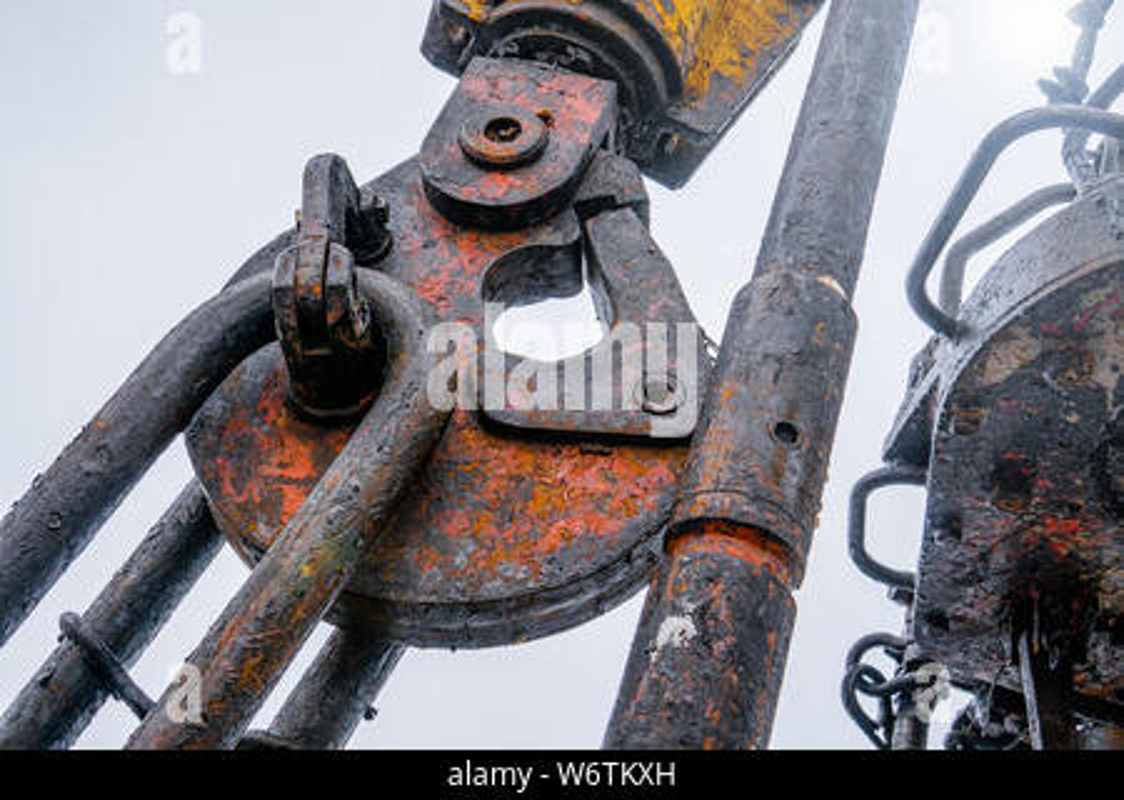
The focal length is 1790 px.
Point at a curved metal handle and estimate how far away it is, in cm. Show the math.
Position in the image: (860, 523)
Opposite edges: (875, 578), (882, 468)
Apparent span = √((882 - 875)² + (578 - 468)²) = 110 px
True span ≈ 15.6 cm
Depth = focal length × true span / apparent span = 1790 × 15.6 / 110 = 253.9 cm
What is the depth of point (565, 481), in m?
1.877
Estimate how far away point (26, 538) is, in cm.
171.4
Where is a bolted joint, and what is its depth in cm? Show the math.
Position in the image: (330, 296)
Opposite edges: (328, 418), (333, 156)
Apparent span = √((333 - 328)² + (418 - 156)²) = 262 px
True span ≈ 27.0 cm
Depth = focal length × true span / apparent span = 1790 × 27.0 / 262 = 184.5 cm
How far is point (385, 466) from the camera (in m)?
1.733
